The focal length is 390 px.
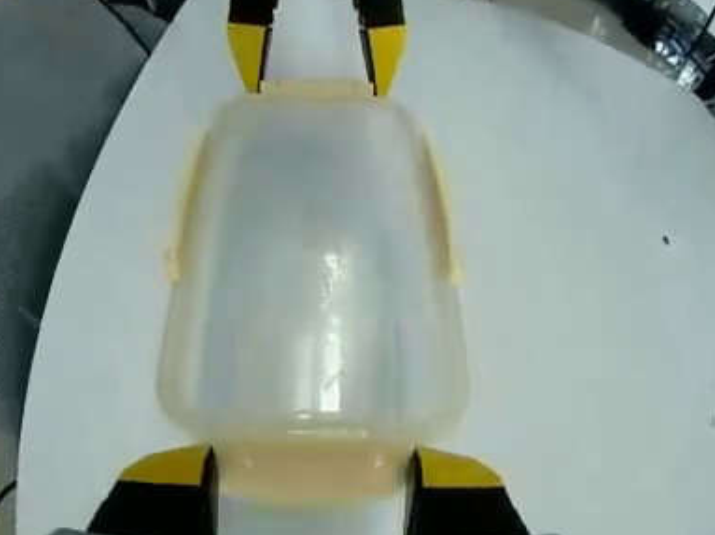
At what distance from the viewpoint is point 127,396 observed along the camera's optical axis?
20.4cm

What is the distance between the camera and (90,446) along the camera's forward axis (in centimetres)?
18.3

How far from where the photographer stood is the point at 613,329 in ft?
0.937

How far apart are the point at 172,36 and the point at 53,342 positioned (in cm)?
38.3

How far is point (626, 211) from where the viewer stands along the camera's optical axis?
14.06 inches

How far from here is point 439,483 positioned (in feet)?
0.287

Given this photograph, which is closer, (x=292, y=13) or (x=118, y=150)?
(x=118, y=150)

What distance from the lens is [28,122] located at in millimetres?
236

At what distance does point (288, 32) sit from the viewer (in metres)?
0.406

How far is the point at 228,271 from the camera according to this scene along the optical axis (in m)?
0.192

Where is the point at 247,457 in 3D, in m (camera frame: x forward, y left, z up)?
(0.108, 0.032, -0.059)

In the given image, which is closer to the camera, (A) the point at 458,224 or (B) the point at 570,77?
(A) the point at 458,224

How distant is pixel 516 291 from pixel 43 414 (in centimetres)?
34.7

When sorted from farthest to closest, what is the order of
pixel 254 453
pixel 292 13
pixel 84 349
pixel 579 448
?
1. pixel 292 13
2. pixel 579 448
3. pixel 84 349
4. pixel 254 453

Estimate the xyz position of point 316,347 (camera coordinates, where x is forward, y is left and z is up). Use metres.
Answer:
(0.180, 0.019, -0.037)

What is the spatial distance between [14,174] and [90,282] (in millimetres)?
128

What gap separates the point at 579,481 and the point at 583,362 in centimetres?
9.2

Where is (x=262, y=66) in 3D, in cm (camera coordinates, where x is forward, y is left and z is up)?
(18.6, 4.8, 10.8)

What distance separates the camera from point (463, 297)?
27.5 cm

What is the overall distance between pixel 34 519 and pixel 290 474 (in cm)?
20.8

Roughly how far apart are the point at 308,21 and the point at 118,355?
43.8 centimetres

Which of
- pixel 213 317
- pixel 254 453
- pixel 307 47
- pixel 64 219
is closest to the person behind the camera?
pixel 254 453
